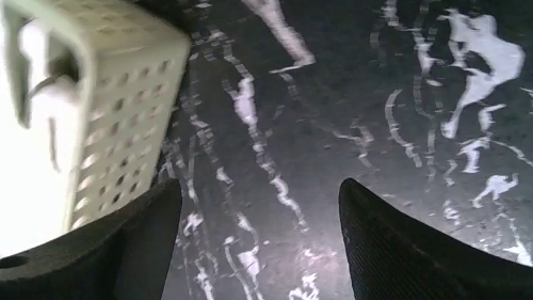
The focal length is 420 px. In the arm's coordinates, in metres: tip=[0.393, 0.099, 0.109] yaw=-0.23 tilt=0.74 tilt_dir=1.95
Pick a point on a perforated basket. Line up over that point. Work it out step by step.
Perforated basket: at (130, 56)
Spot straight below the gripper: (338, 130)
Gap right in the image ~ -0.083 m
Gap up in the image ~ 0.040 m
Image right, in the arm's axes = (cos(yaw), sin(yaw)) = (cos(-0.23), sin(-0.23)) = (0.974, -0.228)
Image up, in the arm's axes = (-sin(yaw), cos(yaw)) = (0.228, 0.974)
Move = gap right * image right + gap up * image up = -0.083 * (0.974, -0.228) + 0.040 * (0.228, 0.974) = (-0.072, 0.058) m
Target = tip + move = (0.393, 0.099) + (-0.072, 0.058) = (0.321, 0.157) m
Distance to move = sqrt((-0.072)**2 + 0.058**2) = 0.092 m
Lined up to begin with (within 0.02 m)? 0.092 >= 0.02, so no
